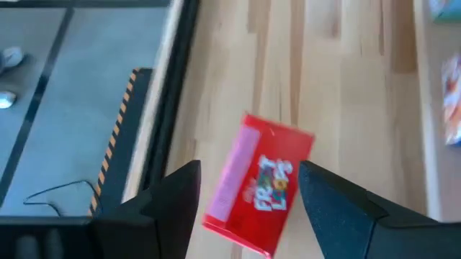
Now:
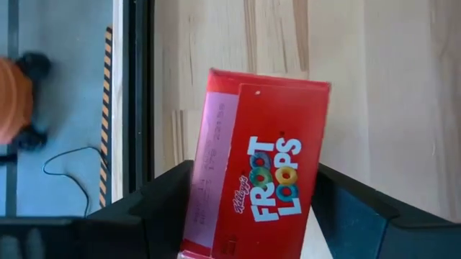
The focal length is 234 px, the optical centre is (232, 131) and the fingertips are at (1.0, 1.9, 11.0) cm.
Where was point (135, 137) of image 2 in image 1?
[156, 154]
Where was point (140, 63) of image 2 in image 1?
[170, 99]
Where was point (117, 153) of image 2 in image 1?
[136, 164]
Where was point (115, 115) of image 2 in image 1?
[142, 135]
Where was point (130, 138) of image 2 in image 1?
[151, 154]
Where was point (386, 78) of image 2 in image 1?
[355, 137]
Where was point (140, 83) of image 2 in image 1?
[168, 114]
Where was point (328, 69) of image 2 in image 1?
[312, 125]
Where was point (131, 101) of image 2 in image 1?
[158, 126]
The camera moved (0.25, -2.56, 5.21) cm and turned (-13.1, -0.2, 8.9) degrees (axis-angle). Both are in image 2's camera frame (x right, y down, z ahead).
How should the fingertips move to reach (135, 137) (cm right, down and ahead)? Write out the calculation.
Match in image 1: (156, 154)
Lens distortion: small
With the camera's turn undone = (156, 154) rotated by (13.1, 0.2, -8.9) degrees = (157, 112)
Disparity in y = 112 − 137 = -25 px
Pixels from centre = 112 − 131 = -19 px
Depth = (focal length × move down − pixels from centre × move ahead) ÷ disparity = (234 × (-2.56) − (-19) × 5.21) ÷ (-25) = (-599.04 − (-98.99)) ÷ (-25) = -500.05 ÷ (-25) = 20.0 cm
Right of the camera = (x − centre x) × depth ÷ focal length = (135 − 232) × 20.0 ÷ 234 = -8.3 cm
Down from the camera = (y − centre y) × depth ÷ focal length = (137 − 131) × 20.0 ÷ 234 = 0.5 cm
From the fingertips = (right, down, depth) − fingertips = (-8.3, 0.5, 20.0) − (1.0, 1.9, 11.0) = (-9.3, -1.4, 9.0) cm
Between the fingers? no
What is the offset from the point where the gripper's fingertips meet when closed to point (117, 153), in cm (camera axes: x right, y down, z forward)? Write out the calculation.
Match in image 1: (136, 164)
Lens distortion: small
With the camera's turn undone = (136, 164) rotated by (13.1, 0.2, -8.9) degrees = (140, 125)
Disparity in y = 125 − 153 = -28 px
Pixels from centre = 125 − 131 = -6 px
Depth = (focal length × move down − pixels from centre × move ahead) ÷ disparity = (234 × (-2.56) − (-6) × 5.21) ÷ (-28) = (-599.04 − (-31.26)) ÷ (-28) = -567.78 ÷ (-28) = 20.3 cm
Right of the camera = (x − centre x) × depth ÷ focal length = (117 − 232) × 20.3 ÷ 234 = -10.0 cm
Down from the camera = (y − centre y) × depth ÷ focal length = (153 − 131) × 20.3 ÷ 234 = 1.9 cm
From the fingertips = (right, down, depth) − fingertips = (-10.0, 1.9, 20.3) − (1.0, 1.9, 11.0) = (-11.0, 0.0, 9.3) cm
Between the fingers? no
